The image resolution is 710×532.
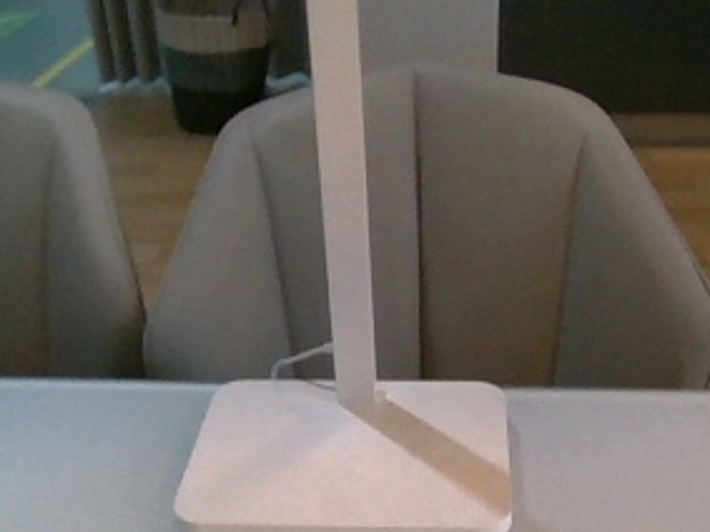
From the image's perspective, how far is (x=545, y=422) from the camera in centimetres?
75.0

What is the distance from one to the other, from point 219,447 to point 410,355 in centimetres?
35.2

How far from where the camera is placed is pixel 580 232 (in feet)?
3.086

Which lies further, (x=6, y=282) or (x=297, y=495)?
(x=6, y=282)

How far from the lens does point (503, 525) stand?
62.4 centimetres

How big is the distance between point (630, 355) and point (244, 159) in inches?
15.62

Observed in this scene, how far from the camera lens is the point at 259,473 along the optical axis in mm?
680

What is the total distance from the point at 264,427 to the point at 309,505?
95mm

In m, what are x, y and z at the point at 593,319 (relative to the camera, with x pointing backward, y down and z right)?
(-0.934, 0.051, 0.225)

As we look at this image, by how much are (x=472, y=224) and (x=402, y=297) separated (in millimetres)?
102

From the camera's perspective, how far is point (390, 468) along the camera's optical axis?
2.225ft

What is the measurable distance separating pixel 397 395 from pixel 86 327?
34.9cm

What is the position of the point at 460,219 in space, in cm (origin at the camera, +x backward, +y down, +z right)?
(-98.2, -4.4, 10.3)

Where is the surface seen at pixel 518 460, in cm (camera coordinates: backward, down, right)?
(-71.0, 14.1, 11.8)

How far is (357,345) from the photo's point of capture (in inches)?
28.25

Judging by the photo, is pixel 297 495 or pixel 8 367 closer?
pixel 297 495

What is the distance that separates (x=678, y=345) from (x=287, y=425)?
367 millimetres

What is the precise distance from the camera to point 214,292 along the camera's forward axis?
90.0 cm

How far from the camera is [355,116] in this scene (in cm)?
64.1

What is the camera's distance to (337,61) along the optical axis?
0.630 meters
